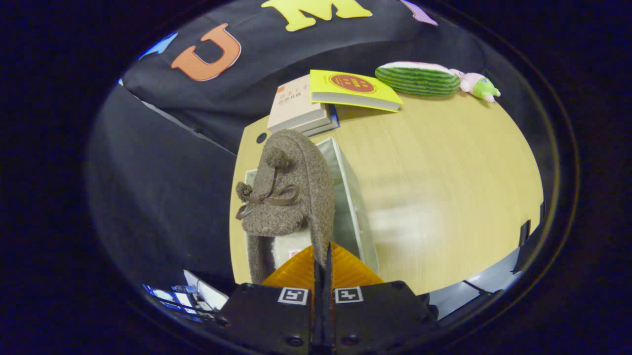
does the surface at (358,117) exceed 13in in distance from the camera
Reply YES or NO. YES.
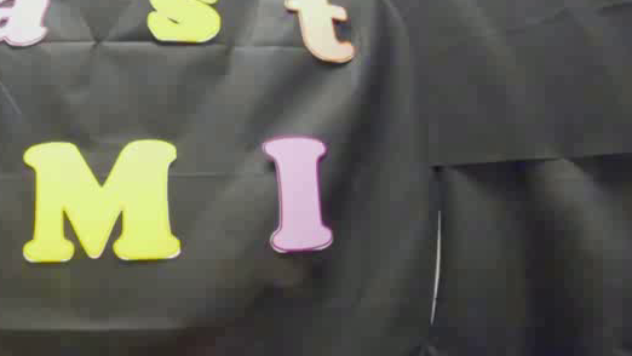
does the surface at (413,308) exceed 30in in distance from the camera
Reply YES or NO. YES.
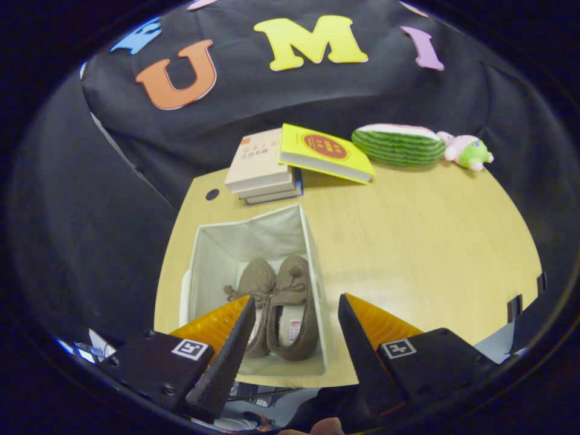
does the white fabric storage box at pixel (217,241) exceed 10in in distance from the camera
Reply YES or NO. YES.
